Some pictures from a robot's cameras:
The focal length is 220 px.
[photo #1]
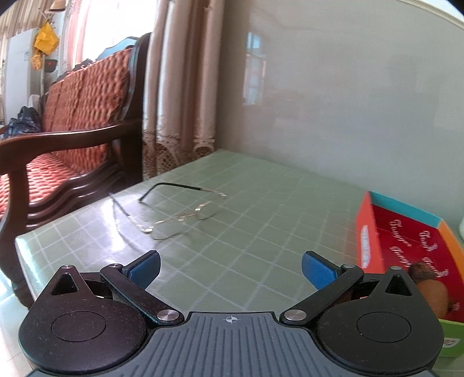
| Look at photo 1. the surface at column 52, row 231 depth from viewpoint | 213mm |
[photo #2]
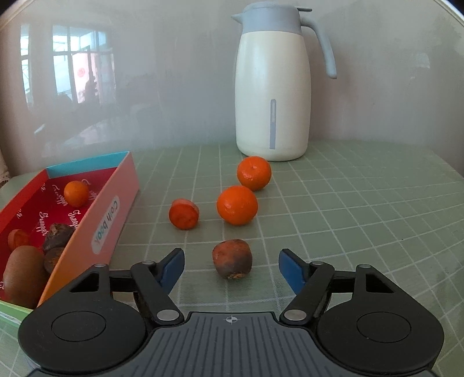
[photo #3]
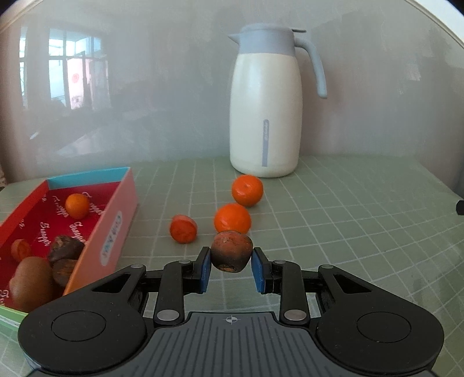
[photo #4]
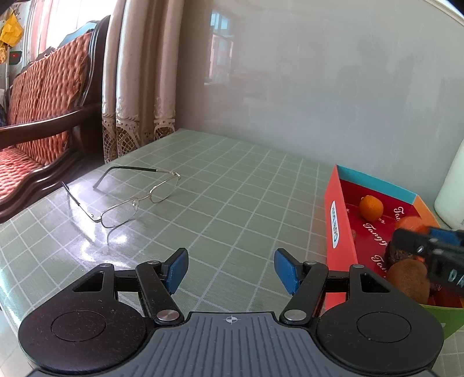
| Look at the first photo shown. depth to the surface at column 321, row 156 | 506mm |
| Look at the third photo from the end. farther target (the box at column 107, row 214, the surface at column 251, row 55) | the surface at column 251, row 55 |
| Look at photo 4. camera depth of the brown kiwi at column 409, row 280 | 135mm |
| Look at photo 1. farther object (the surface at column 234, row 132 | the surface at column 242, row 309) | the surface at column 234, row 132 |
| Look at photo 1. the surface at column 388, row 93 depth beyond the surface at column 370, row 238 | 152mm |
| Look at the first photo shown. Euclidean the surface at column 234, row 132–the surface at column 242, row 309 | 530mm |
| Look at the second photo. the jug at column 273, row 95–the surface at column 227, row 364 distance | 314mm |
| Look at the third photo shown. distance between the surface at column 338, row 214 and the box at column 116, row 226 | 277mm |
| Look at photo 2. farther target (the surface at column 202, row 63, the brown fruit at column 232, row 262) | the surface at column 202, row 63 |
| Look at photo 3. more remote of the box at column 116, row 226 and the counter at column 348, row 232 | the counter |
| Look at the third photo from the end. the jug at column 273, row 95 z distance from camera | 283mm |
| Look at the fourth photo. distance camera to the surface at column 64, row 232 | 185mm |
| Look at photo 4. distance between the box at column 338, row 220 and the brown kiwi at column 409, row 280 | 98mm |
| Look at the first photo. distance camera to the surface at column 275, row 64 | 475mm |
